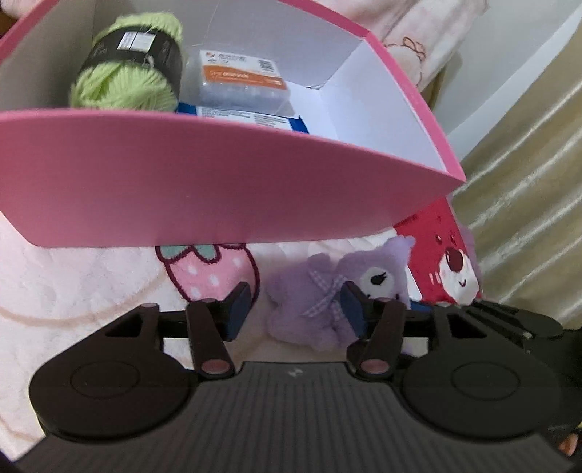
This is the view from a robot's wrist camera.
What's the depth to the spot at column 424, row 154?
A: 20.3 centimetres
B: 37.4 centimetres
Answer: A
Which is nearer in depth, the spot at column 424, row 225 or the spot at column 239, row 34?
A: the spot at column 424, row 225
B: the spot at column 239, row 34
Answer: B
How far is the spot at column 514, row 311 from where the picture was taken?
A: 22.0 centimetres
B: 14.9 centimetres
C: 32.6 centimetres
D: 48.2 centimetres
Answer: B
What is the distance between the camera and the spot at column 443, row 345?
A: 6.1 centimetres
B: 3.6 centimetres
Answer: A
Find the depth of the spot at column 258, row 31.
A: 78.8 centimetres
B: 41.7 centimetres
C: 149.2 centimetres
D: 22.0 centimetres
Answer: D
